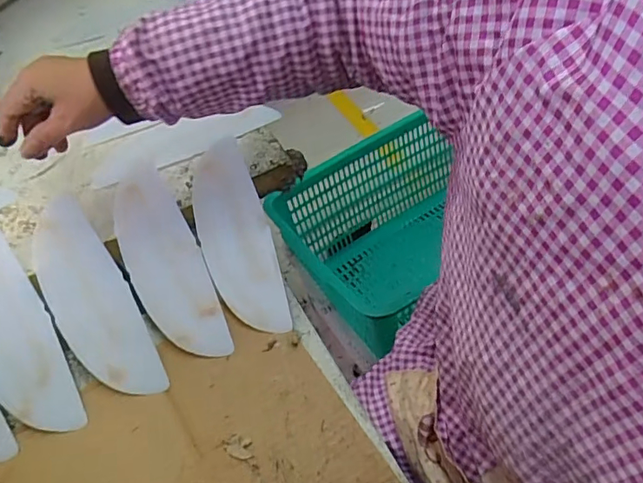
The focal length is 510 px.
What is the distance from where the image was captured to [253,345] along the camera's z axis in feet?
1.659

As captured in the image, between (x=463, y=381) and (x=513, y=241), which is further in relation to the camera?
(x=463, y=381)

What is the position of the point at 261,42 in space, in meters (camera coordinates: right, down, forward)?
(-0.049, -0.164, 0.422)

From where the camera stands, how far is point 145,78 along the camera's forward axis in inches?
16.65

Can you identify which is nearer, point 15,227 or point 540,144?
point 540,144

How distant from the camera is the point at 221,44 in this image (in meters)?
0.420

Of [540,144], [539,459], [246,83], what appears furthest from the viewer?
[246,83]

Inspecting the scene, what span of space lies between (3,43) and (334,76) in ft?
1.962

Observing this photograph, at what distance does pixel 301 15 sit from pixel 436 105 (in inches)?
5.67

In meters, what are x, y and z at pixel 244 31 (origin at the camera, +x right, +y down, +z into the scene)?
(-0.063, -0.171, 0.418)

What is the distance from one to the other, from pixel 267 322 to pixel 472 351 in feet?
0.744

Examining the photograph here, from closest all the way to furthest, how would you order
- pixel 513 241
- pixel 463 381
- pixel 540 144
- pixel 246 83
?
pixel 540 144, pixel 513 241, pixel 463 381, pixel 246 83

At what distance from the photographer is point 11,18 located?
788mm

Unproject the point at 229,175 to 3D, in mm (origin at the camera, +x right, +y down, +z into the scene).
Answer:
(-102, -73, 569)

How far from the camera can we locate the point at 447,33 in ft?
1.024

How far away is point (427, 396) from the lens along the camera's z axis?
509 millimetres

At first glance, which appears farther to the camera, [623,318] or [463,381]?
[463,381]

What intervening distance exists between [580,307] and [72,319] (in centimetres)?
44.8

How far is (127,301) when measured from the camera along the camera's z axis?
508 mm

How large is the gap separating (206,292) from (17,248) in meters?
0.201

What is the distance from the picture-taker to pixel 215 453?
444 millimetres

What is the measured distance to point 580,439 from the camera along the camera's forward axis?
0.908ft

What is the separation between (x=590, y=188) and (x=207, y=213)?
40.5cm
